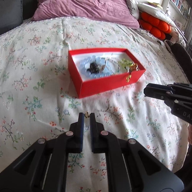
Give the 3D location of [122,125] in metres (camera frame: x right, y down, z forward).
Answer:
(0.055, 0.060, 0.173)

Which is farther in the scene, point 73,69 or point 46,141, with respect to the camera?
point 73,69

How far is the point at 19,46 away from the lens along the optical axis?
0.690 feet

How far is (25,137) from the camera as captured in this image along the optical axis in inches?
4.42

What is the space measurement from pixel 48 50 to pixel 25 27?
0.263 m

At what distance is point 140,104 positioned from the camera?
21.0 cm

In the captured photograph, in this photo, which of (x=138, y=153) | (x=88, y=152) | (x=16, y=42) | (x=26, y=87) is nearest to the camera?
(x=138, y=153)

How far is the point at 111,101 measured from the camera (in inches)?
7.64

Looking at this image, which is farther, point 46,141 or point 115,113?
point 115,113

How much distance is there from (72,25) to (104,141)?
41.4 centimetres

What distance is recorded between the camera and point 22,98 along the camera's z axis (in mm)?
144

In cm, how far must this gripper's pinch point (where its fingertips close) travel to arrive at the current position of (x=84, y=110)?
4.1

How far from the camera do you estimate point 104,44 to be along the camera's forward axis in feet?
0.995

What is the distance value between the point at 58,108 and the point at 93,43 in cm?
25.8

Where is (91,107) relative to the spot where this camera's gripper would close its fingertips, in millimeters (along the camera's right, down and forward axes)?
(5, -7, 47)

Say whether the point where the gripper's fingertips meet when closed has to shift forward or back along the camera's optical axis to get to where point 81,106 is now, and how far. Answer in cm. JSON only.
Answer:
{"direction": "forward", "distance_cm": 4.4}

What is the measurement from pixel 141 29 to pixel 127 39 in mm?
451

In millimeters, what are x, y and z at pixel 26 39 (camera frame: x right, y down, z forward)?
(-262, -220, 218)

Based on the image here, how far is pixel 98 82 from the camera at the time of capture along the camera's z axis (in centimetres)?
15.9

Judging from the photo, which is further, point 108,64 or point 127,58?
point 127,58

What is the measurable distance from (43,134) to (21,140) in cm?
4.7

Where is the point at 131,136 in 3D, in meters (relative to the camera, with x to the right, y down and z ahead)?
(0.076, 0.083, 0.166)

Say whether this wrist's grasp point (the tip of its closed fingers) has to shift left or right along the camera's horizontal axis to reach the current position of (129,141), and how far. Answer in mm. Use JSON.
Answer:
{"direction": "right", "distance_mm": 44}

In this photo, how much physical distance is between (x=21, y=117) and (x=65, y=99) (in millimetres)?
99

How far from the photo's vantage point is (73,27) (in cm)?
28.1

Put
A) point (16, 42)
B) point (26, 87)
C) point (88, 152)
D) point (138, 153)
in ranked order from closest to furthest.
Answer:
1. point (138, 153)
2. point (88, 152)
3. point (26, 87)
4. point (16, 42)

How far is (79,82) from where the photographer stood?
154 mm
